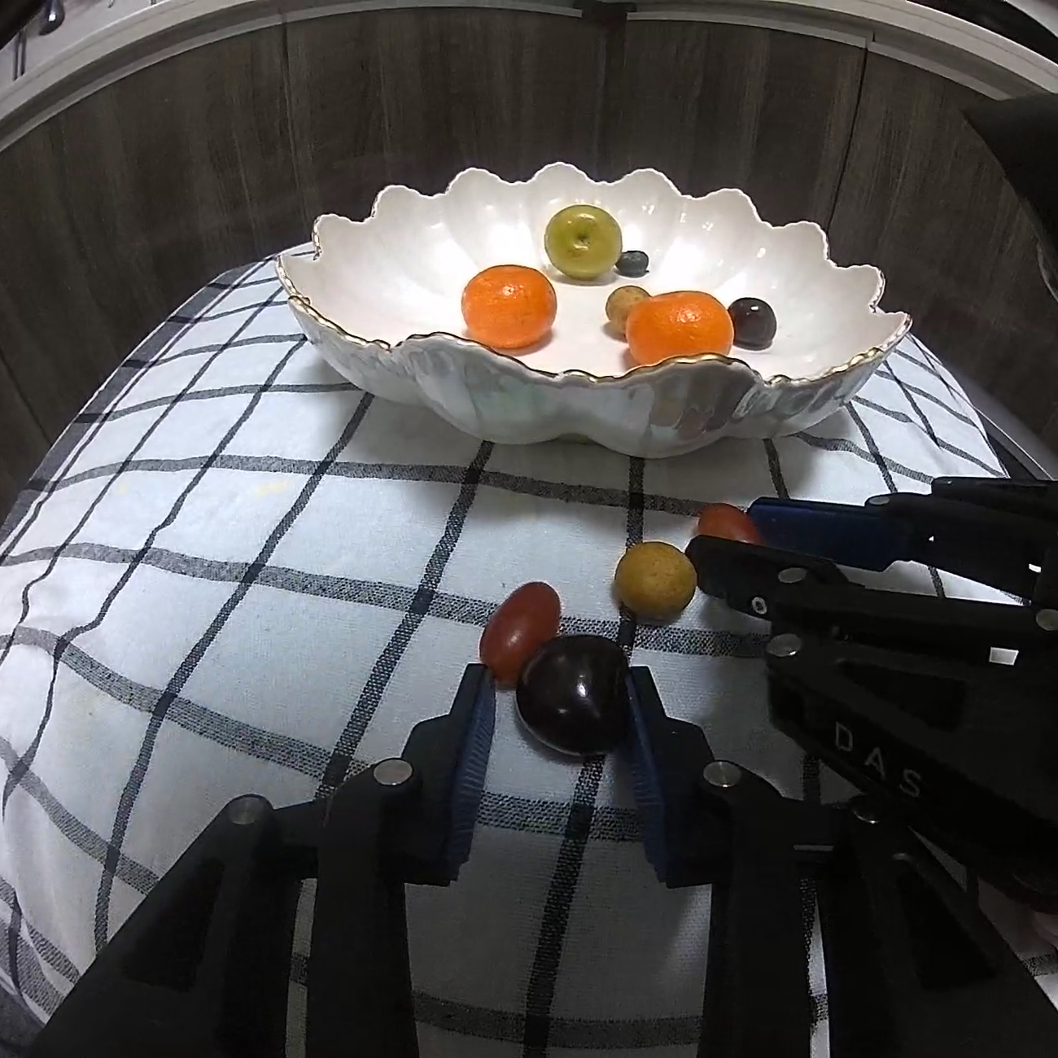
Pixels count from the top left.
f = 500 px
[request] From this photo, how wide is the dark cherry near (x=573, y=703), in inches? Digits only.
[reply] 1.0
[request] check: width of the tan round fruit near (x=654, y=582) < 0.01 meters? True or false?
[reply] False
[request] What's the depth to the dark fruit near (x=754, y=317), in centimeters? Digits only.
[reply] 22.1
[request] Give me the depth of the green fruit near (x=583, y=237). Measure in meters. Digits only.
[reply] 0.249
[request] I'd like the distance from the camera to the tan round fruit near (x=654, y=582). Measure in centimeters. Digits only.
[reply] 13.4
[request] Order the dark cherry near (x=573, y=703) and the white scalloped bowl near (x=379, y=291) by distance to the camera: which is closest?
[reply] dark cherry
